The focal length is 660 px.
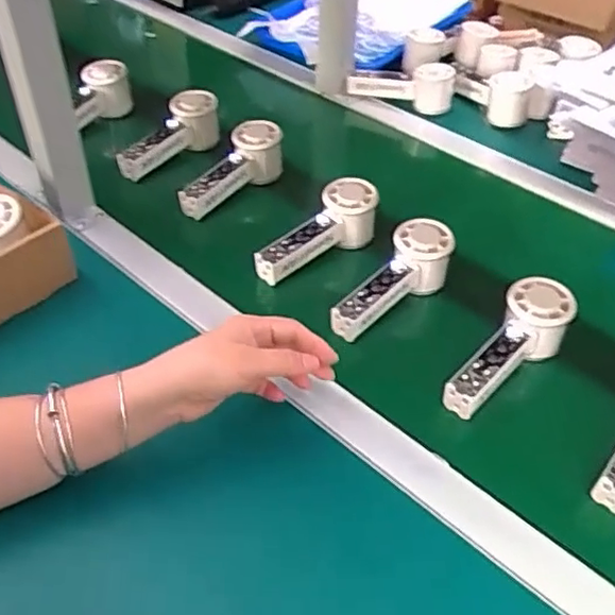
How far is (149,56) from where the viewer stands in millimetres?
1173

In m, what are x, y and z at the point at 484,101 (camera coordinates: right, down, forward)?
(0.250, -0.291, 0.929)

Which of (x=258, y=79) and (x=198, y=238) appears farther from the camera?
(x=258, y=79)

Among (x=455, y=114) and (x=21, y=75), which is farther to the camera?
(x=455, y=114)

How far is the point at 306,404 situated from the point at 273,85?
65.1 cm

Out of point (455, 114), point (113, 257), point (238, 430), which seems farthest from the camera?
point (455, 114)

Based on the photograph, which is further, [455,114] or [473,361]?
[455,114]

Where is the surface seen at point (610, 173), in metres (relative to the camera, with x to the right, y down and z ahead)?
(0.359, -0.159, 0.782)

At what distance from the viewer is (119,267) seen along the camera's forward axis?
0.689 m

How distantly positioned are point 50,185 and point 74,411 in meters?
0.340

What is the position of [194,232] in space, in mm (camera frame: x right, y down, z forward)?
(-142, -95, 828)

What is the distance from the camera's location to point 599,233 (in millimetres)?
801

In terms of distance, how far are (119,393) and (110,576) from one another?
5.17 inches

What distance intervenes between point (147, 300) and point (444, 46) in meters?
0.642

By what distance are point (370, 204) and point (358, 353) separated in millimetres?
157

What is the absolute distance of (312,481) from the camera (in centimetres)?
50.8

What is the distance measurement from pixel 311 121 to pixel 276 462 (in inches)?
24.77

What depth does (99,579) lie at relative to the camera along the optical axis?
46.7cm

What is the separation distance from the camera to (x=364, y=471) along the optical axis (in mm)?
517

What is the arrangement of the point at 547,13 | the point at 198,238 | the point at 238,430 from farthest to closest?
the point at 547,13 → the point at 198,238 → the point at 238,430

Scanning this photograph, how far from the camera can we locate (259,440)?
1.725ft

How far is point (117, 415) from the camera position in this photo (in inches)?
18.02

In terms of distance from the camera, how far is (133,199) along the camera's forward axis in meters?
0.940
